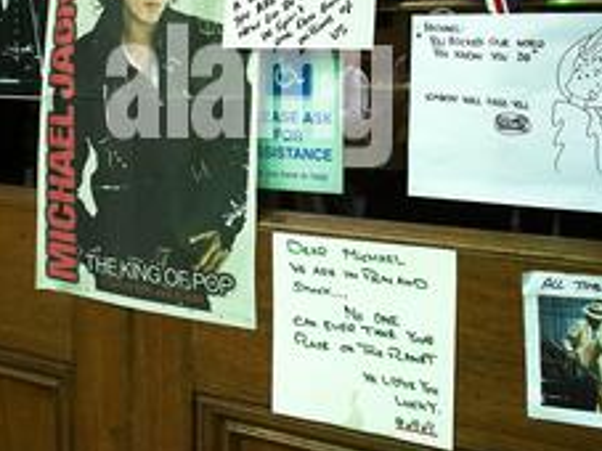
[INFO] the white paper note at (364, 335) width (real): 0.8 feet.
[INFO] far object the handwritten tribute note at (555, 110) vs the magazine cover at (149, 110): The magazine cover.
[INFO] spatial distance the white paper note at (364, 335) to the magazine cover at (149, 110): 1.2 feet.
